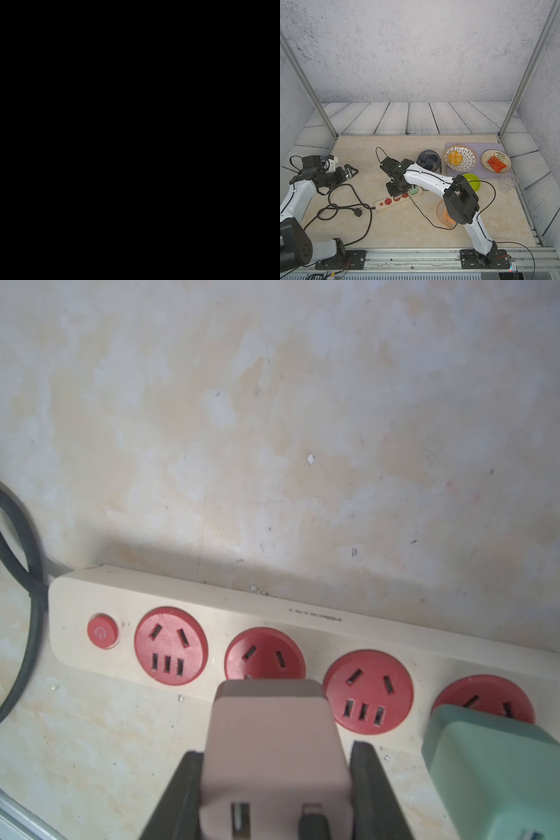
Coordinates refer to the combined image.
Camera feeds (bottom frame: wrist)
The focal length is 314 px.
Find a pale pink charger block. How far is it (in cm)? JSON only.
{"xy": [271, 731], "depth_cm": 8.8}
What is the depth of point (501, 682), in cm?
12.2
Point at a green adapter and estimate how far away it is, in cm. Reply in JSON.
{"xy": [506, 768], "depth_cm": 9.9}
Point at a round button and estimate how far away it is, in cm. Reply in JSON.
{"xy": [103, 631], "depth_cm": 15.2}
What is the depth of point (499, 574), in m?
0.139
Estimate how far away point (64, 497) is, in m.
0.173
